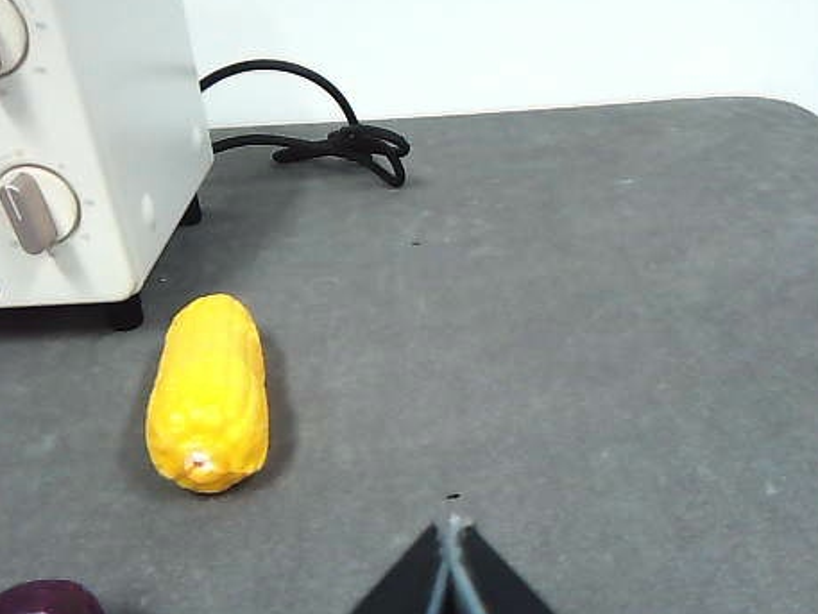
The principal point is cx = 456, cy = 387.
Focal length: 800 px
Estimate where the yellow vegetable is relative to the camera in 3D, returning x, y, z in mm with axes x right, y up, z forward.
(-92, -16, 297)

